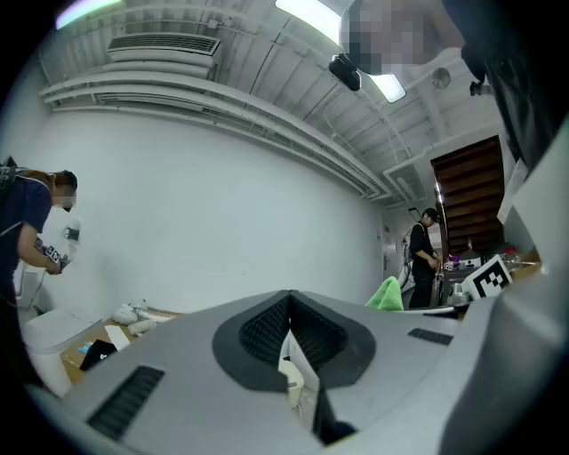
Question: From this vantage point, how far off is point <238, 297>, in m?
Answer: 1.110 m

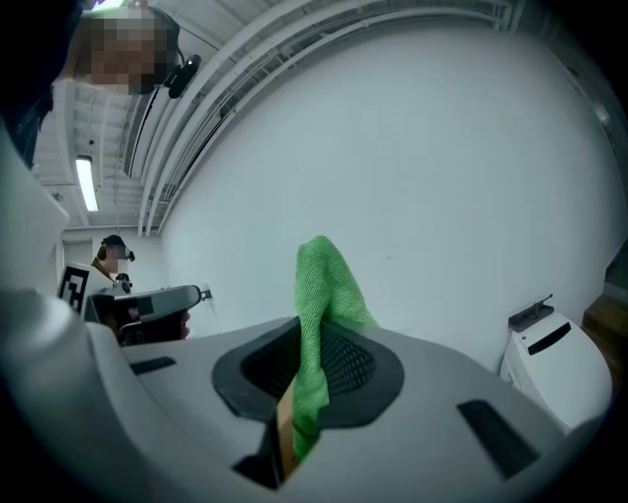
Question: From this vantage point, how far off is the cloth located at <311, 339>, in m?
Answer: 0.094 m

